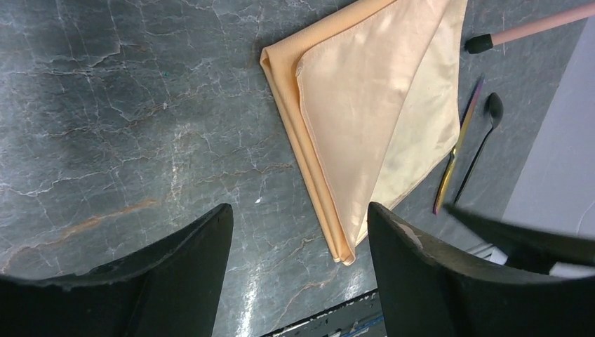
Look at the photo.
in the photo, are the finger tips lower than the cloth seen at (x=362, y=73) yes
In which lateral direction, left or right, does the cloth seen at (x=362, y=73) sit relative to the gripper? right
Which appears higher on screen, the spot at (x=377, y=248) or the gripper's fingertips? the gripper's fingertips
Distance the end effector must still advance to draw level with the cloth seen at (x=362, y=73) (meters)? 0.157 meters
